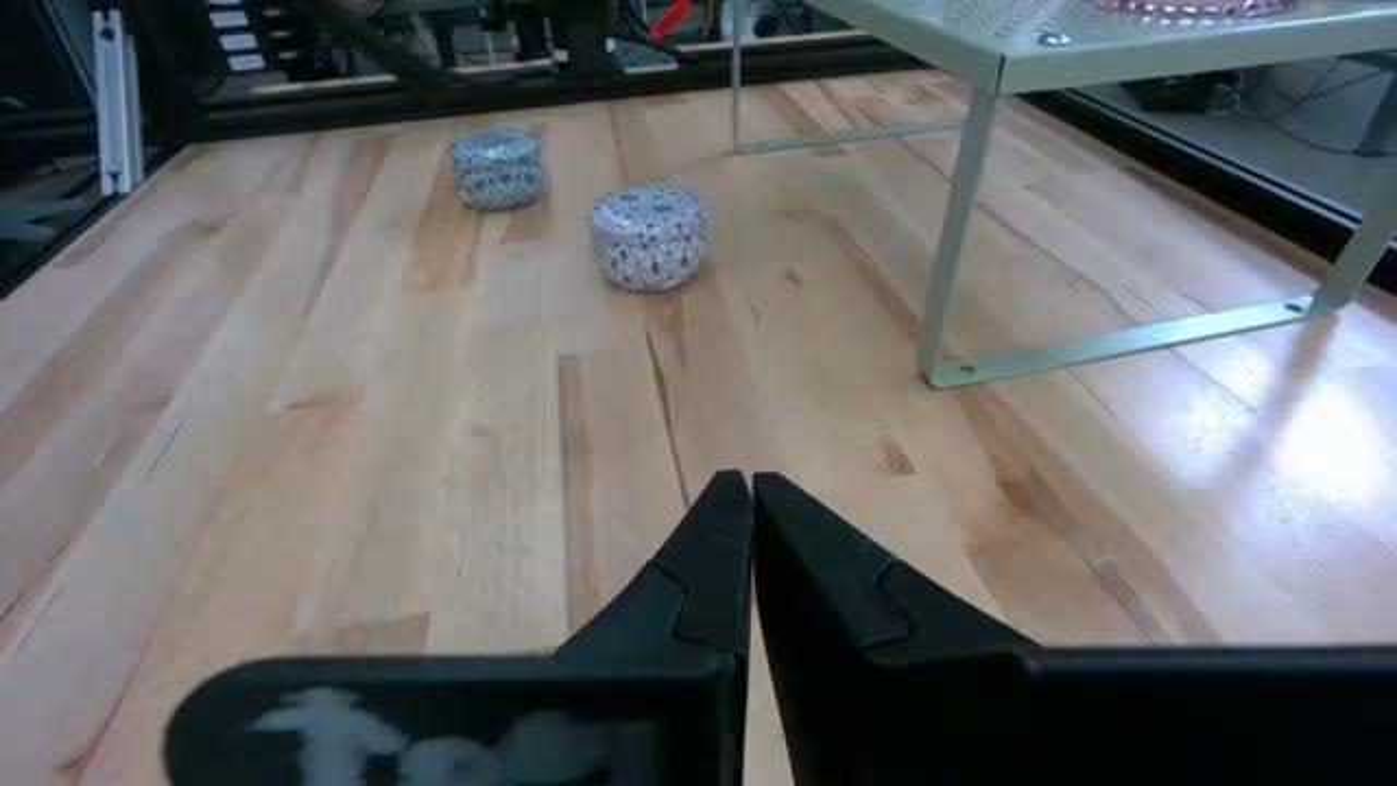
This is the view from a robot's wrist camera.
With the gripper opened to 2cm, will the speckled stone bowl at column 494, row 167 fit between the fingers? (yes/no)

no

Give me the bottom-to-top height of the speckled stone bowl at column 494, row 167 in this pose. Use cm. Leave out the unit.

4.1

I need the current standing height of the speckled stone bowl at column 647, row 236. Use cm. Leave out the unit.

4.2

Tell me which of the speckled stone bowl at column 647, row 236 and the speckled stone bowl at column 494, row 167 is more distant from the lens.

speckled stone bowl at column 494, row 167

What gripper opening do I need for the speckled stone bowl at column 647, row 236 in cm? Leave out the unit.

5.8

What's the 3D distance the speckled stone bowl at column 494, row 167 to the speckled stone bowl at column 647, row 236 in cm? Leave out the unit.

16.0

